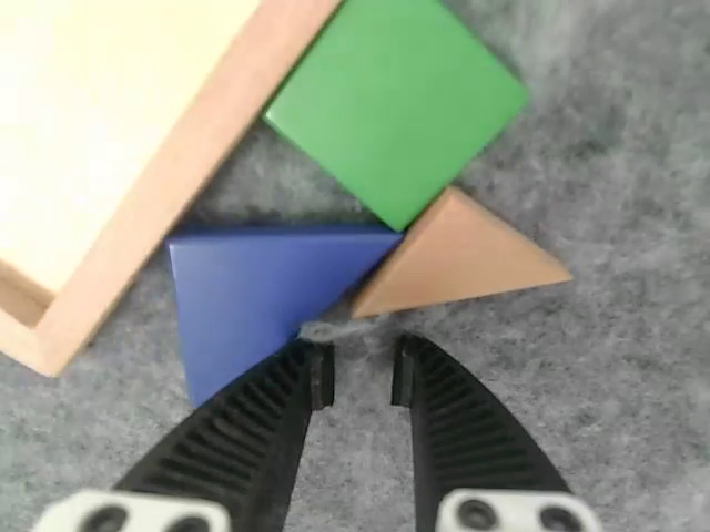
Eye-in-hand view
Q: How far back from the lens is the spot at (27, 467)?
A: ~14.0 centimeters
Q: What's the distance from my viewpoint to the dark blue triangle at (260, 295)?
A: ~11.8 centimeters
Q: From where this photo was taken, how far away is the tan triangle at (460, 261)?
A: ~11.3 centimeters
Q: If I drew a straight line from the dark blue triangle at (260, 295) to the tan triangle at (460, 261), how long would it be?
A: ~4.7 centimeters
